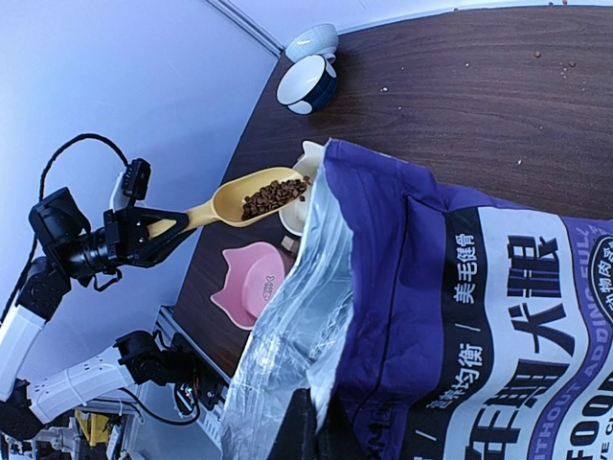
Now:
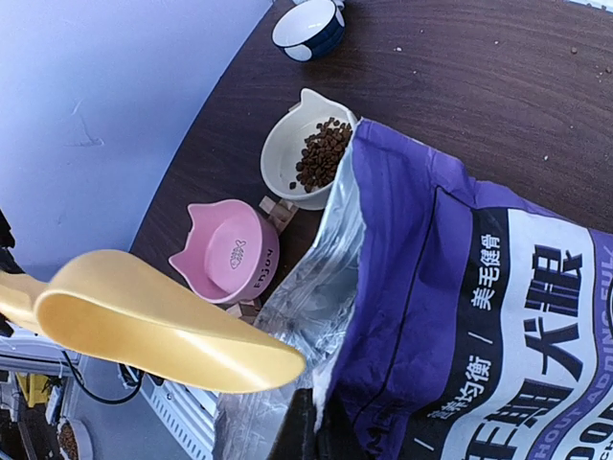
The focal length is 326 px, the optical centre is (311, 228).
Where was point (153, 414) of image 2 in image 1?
[206, 437]
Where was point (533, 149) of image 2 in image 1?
[507, 156]
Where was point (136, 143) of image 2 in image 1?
[174, 202]
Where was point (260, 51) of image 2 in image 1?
[271, 108]
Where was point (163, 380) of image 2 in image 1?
[213, 406]
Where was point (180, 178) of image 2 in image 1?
[217, 229]
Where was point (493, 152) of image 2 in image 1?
[472, 167]
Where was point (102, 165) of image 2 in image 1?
hidden
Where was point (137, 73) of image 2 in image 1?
[167, 141]
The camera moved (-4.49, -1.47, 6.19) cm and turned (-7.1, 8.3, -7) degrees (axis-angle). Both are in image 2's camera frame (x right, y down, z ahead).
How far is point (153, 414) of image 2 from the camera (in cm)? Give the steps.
Match in image 1: (206, 437)
Lens distortion: too large to triangulate
Depth: about 42.4 cm
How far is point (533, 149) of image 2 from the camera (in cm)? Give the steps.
Match in image 1: (507, 156)
Lens distortion: too large to triangulate
Depth: about 28.1 cm
